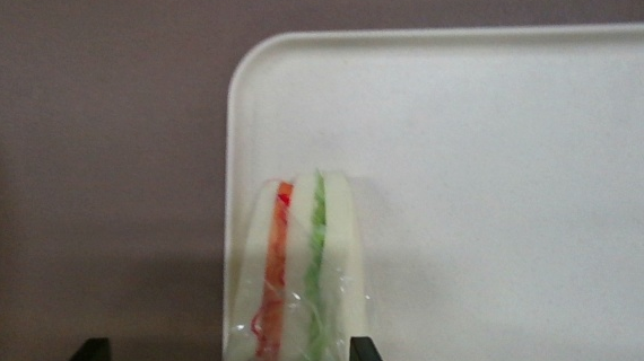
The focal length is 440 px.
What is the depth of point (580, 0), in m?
0.207
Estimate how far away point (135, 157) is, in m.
0.254
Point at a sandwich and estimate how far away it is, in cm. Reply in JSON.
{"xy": [294, 292], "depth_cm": 18.5}
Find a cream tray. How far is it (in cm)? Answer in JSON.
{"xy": [486, 144], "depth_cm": 21.5}
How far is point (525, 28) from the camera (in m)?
0.207
